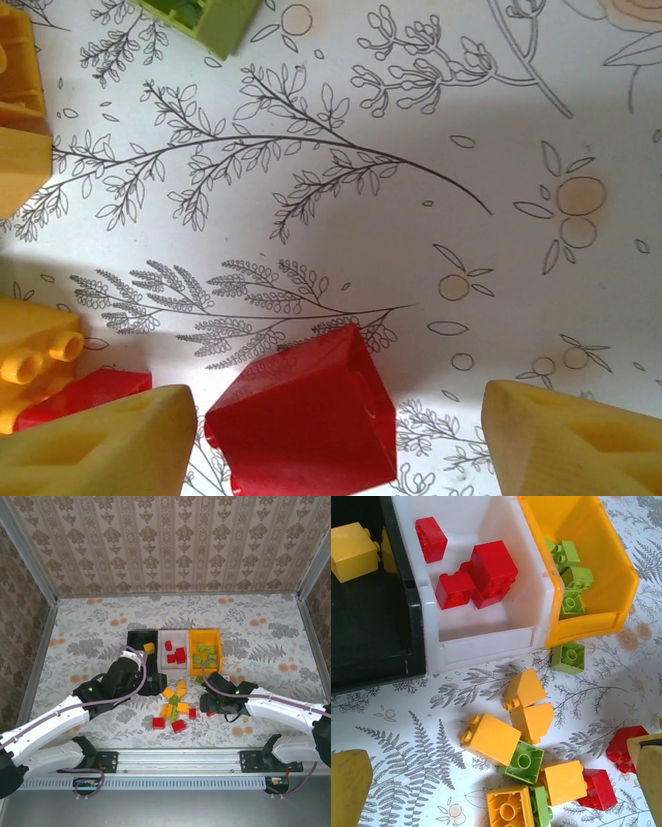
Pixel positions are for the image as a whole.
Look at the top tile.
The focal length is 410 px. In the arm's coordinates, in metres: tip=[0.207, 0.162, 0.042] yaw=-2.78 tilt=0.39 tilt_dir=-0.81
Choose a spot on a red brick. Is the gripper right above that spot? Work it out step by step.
Red brick: at (300, 419)
Where the gripper would land: (339, 401)
Gap right in the image: about -0.009 m
Gap up in the image: about -0.004 m
Image right, in the arm's axes = (cos(yaw), sin(yaw)) = (cos(-2.78), sin(-2.78)) = (-0.935, -0.354)
Image up, in the arm's axes = (-sin(yaw), cos(yaw)) = (0.354, -0.935)
Move = gap right * image right + gap up * image up = -0.009 * (-0.935, -0.354) + (-0.004) * (0.354, -0.935) = (0.007, 0.007) m
Target = tip + move = (0.207, 0.162) + (0.007, 0.007) = (0.214, 0.169) m
Length of the move = sqrt(0.007^2 + 0.007^2) = 0.010 m
Lined up (within 0.02 m)? 0.010 < 0.02, so yes
